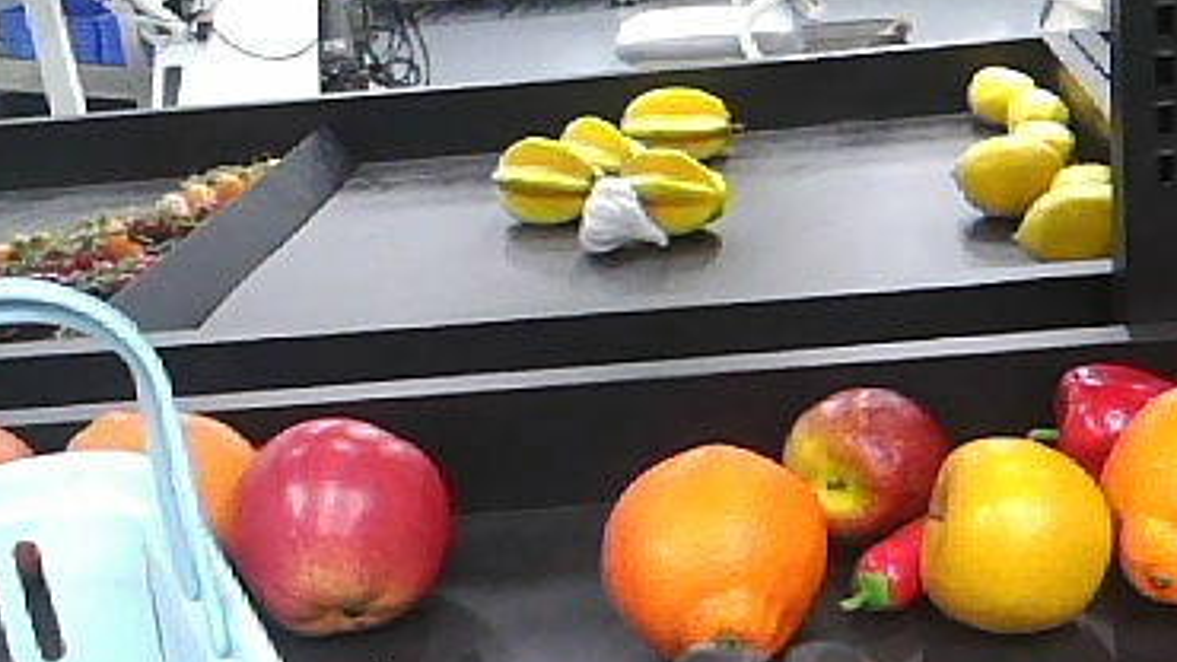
Q: What's the actual width across the dark apple at (341, 523)? In centimeters, please.
A: 9.1 cm
Q: please estimate depth for the dark apple at (341, 523)
In centimeters, please.
A: 67.2 cm
